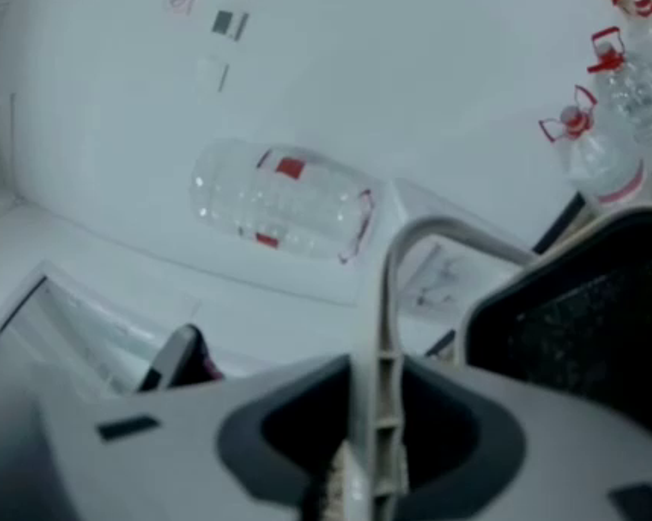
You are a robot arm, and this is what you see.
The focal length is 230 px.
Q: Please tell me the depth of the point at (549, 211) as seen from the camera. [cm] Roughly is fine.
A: 65 centimetres
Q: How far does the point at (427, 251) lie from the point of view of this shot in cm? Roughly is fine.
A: 51 centimetres
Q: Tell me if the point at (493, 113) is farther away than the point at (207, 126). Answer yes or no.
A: No
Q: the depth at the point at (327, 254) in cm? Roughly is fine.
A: 64 centimetres
